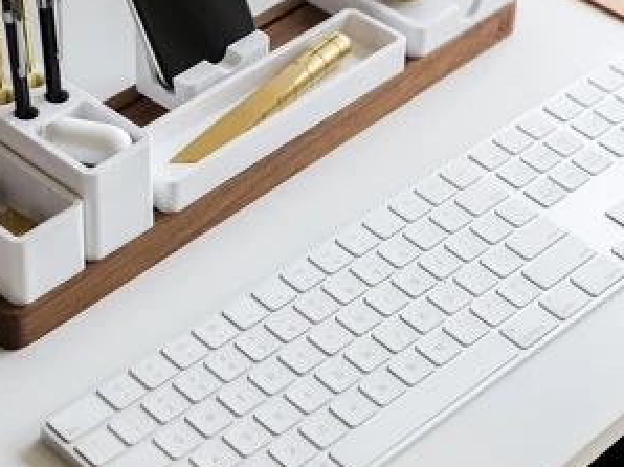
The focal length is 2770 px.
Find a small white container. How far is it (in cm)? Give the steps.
Location: (277, 126)
Endpoints: (153, 179), (394, 32)
Span in pixels = √((394 − 153)² + (179 − 32)²) = 282 px
True span ≈ 14.3 cm
Distance from the camera = focal length × true span / span in pixels = 2770 × 14.3 / 282 = 140.5 cm
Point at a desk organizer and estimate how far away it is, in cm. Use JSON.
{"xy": [164, 128], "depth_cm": 138.3}
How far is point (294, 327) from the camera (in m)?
1.304
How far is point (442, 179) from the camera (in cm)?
139.4
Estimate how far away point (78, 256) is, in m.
1.310
